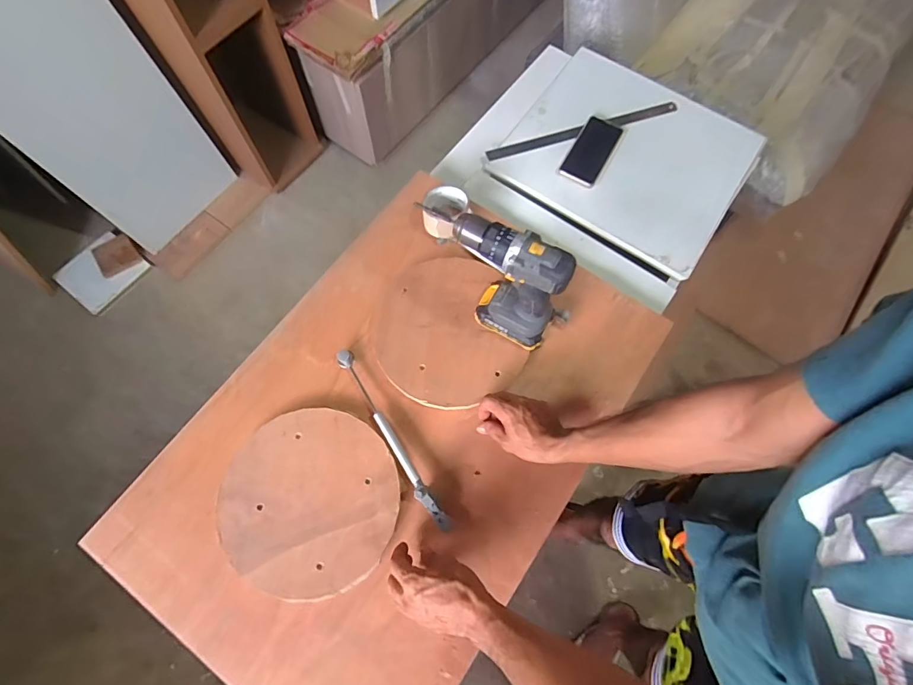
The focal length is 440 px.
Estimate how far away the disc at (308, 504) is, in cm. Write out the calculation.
Opposite edges: (308, 407), (308, 601)
Real span: about 28.8 cm
Span in the image = 601 - 407 = 194 px
Distance = focal length * real span / span in the image = 440 * 28.8 / 194 = 65.3 cm
